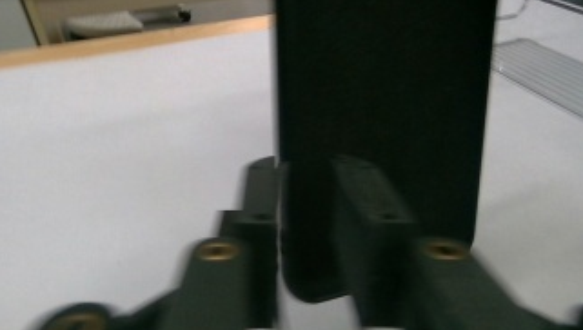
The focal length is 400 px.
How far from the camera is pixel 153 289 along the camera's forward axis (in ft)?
0.60

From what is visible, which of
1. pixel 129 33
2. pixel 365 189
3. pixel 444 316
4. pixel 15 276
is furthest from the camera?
pixel 129 33

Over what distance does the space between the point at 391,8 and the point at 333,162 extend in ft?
0.18

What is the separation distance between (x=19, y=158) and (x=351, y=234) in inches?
10.13

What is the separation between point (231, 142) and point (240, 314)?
227 millimetres

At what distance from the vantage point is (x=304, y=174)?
0.11m

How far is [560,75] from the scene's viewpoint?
376 millimetres

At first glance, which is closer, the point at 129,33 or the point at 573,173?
the point at 573,173

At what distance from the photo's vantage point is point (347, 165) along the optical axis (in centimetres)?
10.0

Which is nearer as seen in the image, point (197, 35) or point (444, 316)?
point (444, 316)

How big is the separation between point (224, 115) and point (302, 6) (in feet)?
0.70

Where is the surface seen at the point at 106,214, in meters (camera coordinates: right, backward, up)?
(-0.106, -0.218, -0.028)

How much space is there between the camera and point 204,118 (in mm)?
299

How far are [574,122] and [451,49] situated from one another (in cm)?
24.1

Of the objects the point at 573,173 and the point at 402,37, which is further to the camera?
the point at 573,173

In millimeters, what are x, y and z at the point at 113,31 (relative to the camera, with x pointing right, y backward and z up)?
(-834, -1793, 625)

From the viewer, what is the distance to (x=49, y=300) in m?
0.17

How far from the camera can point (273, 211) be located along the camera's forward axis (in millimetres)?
81

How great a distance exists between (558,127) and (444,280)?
1.001ft

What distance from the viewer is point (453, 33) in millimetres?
135

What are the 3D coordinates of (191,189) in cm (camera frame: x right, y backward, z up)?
(-6.1, -23.7, -1.5)

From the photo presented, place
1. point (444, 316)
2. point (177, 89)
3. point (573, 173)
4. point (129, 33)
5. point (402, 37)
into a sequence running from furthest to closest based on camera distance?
point (129, 33)
point (177, 89)
point (573, 173)
point (402, 37)
point (444, 316)

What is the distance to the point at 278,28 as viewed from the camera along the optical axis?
0.325 feet
